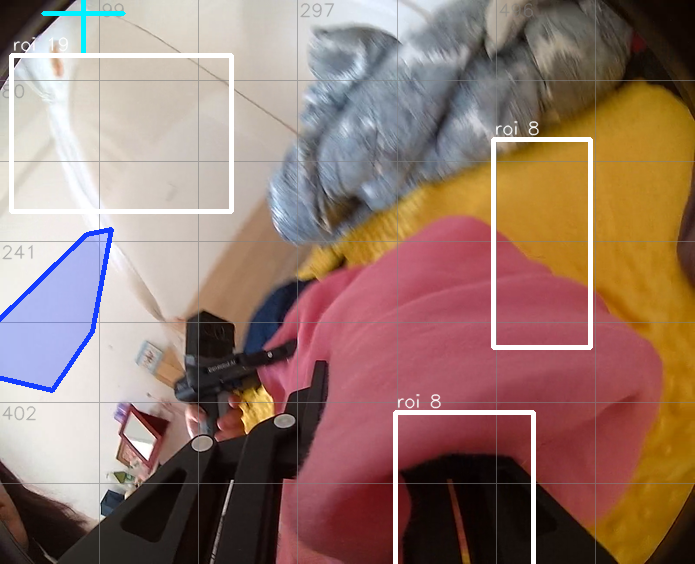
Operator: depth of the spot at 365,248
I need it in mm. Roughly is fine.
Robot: 601
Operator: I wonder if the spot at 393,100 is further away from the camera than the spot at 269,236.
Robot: no
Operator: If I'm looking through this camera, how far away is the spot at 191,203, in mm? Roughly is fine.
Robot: 1194
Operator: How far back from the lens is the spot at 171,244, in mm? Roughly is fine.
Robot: 1123
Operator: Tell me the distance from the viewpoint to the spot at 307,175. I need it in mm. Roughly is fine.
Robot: 533
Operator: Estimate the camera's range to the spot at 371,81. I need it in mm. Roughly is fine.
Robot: 350
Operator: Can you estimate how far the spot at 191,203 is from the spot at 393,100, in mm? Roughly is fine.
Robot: 1240
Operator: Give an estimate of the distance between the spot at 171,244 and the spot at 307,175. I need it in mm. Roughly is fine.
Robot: 976
